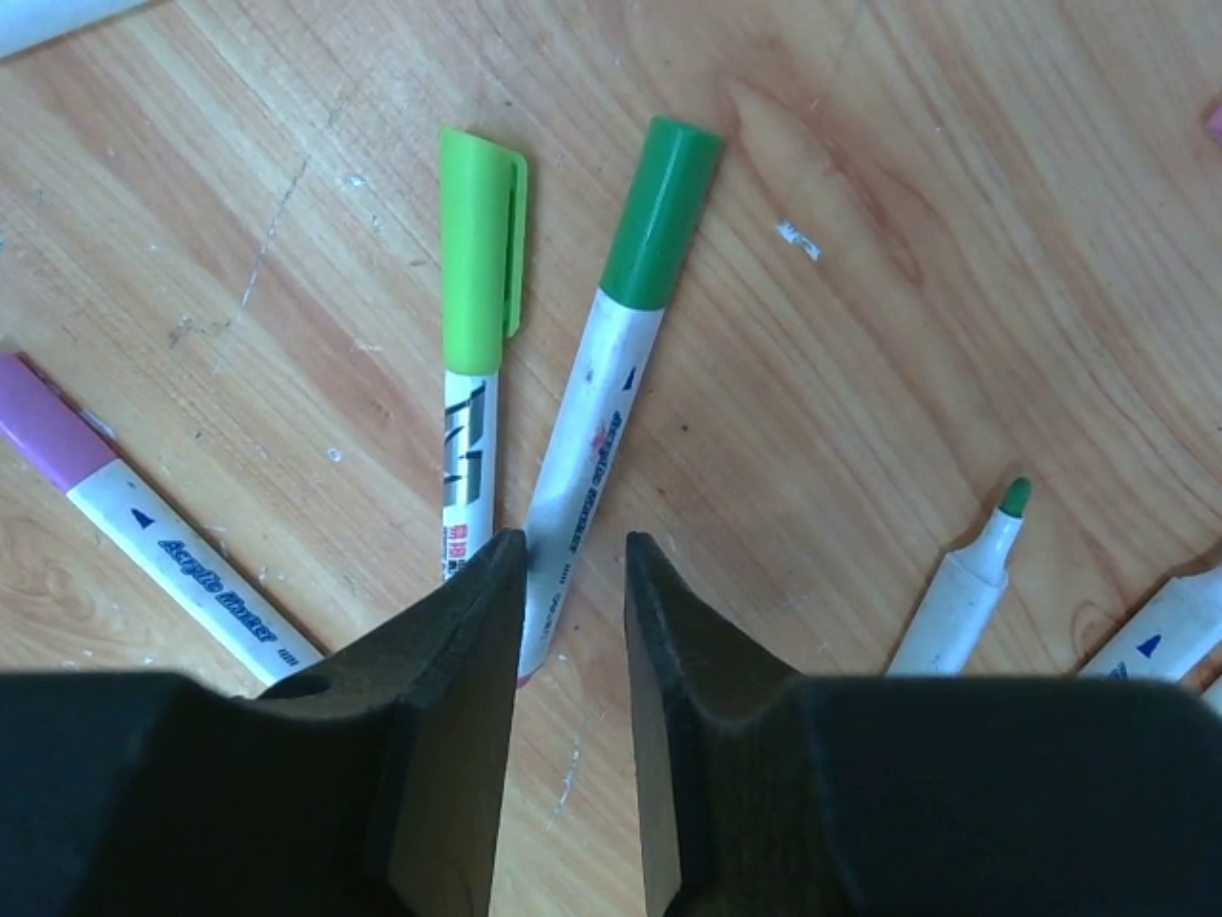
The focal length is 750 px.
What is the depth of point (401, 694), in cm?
7.1
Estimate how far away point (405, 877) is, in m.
0.07
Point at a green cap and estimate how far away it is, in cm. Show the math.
Position in the image: (482, 172)
Edges: (484, 140), (484, 373)
Apparent size = 373 - 140 = 233 px
Real size ~ 4.0 cm
Depth = focal length * real size / apparent size = 750 * 4.0 / 233 = 12.9 cm
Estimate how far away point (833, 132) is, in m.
0.12
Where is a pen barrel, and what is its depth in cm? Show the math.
Position in the image: (617, 342)
Edges: (540, 476), (600, 496)
Apparent size = sqrt((600 - 540)**2 + (496 - 476)**2) = 63 px
Real size ~ 1.2 cm
Depth = focal length * real size / apparent size = 750 * 1.2 / 63 = 14.3 cm
